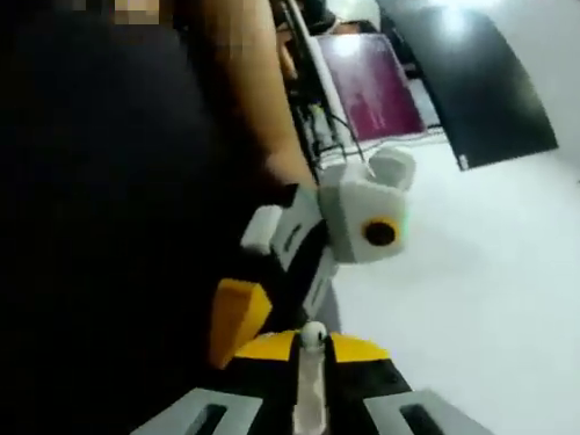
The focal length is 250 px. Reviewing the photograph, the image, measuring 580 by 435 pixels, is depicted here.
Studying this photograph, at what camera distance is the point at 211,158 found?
0.172 m

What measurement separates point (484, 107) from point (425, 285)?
0.557 m

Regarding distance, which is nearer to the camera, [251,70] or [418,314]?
[251,70]

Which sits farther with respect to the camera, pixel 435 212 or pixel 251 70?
pixel 435 212

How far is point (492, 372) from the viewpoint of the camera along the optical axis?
1.110 feet

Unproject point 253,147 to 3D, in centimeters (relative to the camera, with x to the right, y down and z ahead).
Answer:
(-3.5, -6.4, 22.0)

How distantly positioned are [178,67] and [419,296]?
77.3cm

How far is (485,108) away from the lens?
0.420 m

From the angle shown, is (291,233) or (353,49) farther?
(353,49)

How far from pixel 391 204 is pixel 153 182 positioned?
0.482 feet

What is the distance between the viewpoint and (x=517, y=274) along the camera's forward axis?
513mm

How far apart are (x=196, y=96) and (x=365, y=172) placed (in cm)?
14.3

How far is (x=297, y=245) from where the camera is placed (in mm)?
158

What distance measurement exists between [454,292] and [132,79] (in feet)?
2.675

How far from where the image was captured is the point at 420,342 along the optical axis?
1.688 feet

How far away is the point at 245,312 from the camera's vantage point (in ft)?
0.369

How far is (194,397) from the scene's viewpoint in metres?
0.055

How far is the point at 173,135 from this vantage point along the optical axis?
12.8 cm

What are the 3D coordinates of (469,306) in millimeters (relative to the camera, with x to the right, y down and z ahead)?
(504, 257, 528)

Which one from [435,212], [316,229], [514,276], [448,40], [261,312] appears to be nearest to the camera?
[261,312]

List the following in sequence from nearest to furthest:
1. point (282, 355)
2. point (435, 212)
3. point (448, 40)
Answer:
1. point (282, 355)
2. point (448, 40)
3. point (435, 212)

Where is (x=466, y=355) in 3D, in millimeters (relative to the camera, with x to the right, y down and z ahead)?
(427, 344, 416)

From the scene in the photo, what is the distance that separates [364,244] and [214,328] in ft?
0.404
